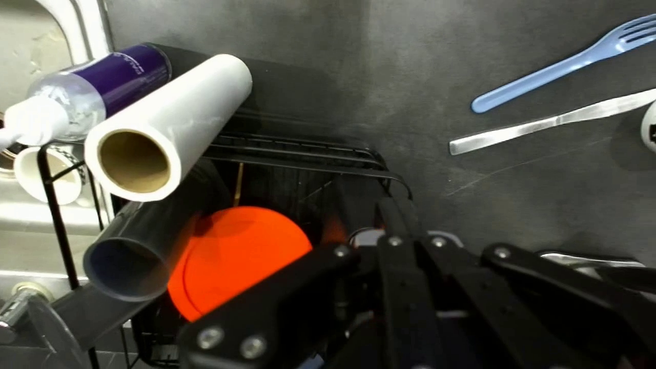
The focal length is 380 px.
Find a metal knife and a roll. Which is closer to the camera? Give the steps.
Metal knife: at (613, 106), depth ≈ 39.5 cm
Roll: at (167, 146), depth ≈ 20.3 cm
Comparison: 20.3 < 39.5
Closer to the camera: roll
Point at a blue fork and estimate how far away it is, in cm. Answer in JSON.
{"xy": [634, 34], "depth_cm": 35.8}
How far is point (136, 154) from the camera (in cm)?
22.9
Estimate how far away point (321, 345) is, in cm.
11.2
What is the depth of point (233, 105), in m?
0.324
